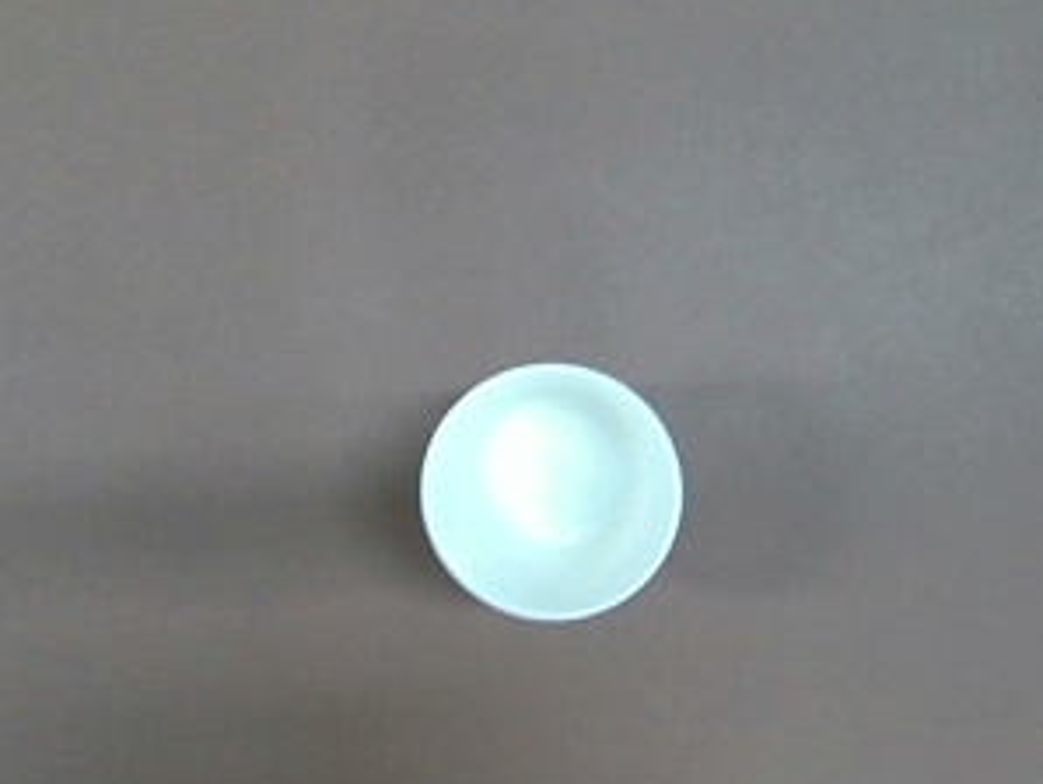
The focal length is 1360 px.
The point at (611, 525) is 48 mm above the table.
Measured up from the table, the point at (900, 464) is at 0 mm.
